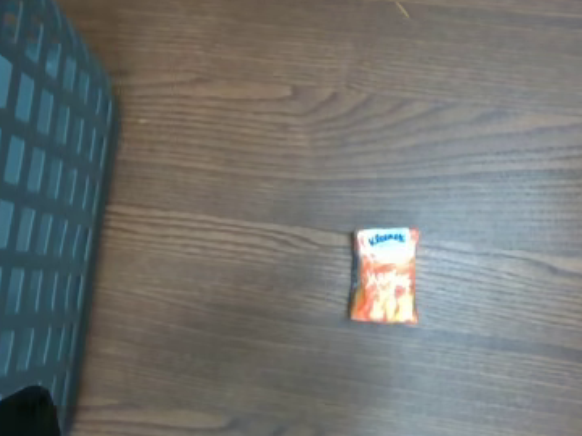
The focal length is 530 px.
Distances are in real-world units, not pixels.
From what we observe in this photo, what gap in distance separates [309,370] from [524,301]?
18.4cm

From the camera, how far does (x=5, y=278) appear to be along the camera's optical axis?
315mm

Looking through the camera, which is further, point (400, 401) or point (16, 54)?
point (400, 401)

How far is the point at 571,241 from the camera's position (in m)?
0.416

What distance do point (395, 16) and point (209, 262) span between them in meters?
0.270

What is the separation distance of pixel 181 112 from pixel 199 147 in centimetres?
3.7

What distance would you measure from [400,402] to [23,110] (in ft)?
1.099

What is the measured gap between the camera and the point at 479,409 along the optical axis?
0.404 m

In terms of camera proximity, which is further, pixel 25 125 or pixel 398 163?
pixel 398 163

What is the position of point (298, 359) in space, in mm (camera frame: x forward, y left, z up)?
(427, -6, -116)

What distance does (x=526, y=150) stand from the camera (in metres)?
0.432

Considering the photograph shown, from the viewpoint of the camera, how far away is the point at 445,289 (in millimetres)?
422

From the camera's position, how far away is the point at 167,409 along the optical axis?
0.434 m

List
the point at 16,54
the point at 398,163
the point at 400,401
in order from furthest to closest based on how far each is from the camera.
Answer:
1. the point at 398,163
2. the point at 400,401
3. the point at 16,54

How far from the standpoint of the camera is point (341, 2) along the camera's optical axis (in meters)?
0.473

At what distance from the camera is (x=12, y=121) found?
0.988 ft

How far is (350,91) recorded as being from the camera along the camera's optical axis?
459mm

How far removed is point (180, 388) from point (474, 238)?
273mm

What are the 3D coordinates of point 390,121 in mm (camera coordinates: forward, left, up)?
(450, -86, 83)

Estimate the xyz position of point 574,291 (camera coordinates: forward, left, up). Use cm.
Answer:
(41.0, -23.1, -6.0)

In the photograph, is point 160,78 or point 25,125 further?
point 160,78

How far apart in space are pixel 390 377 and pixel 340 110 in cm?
22.8

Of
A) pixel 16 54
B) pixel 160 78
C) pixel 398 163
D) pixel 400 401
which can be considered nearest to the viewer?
pixel 16 54
